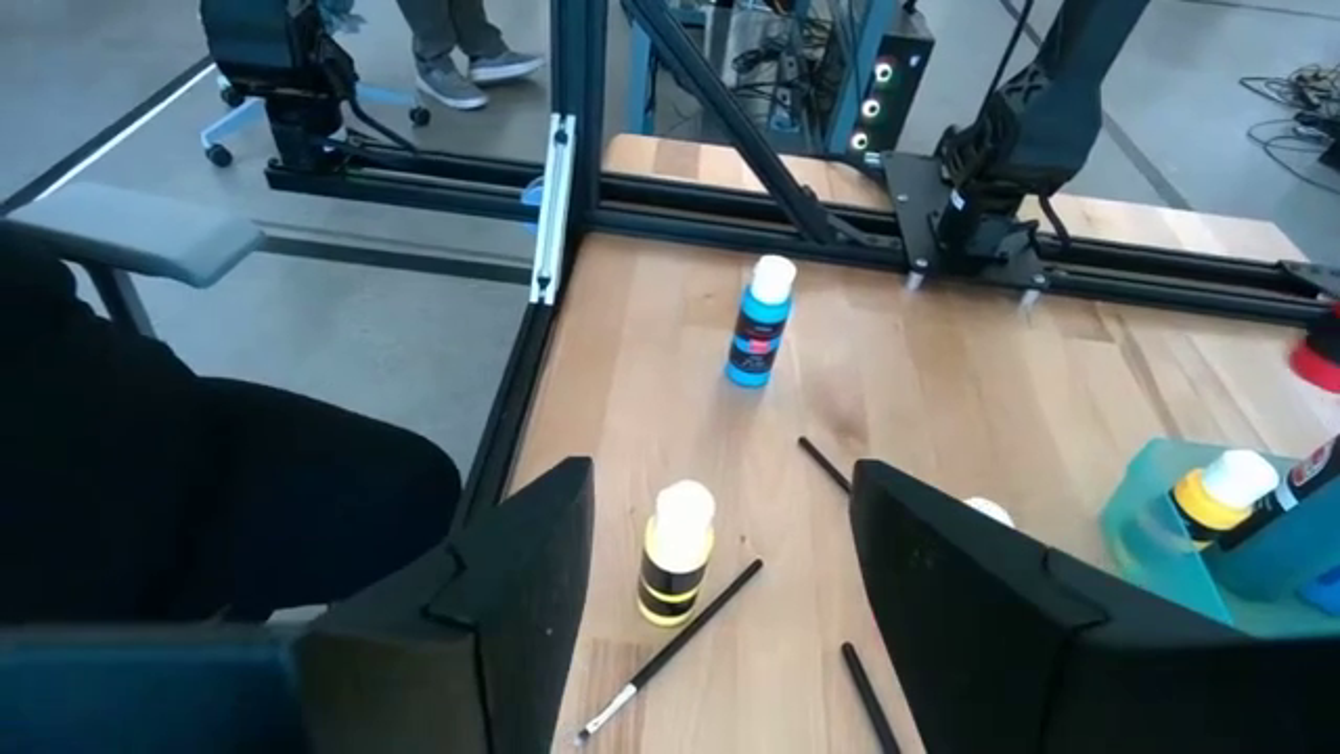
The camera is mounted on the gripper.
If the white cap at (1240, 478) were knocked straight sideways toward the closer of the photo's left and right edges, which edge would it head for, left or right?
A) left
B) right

B)

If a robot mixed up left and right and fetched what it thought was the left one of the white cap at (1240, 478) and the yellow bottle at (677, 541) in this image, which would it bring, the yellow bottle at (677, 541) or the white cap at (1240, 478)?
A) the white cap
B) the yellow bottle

A)

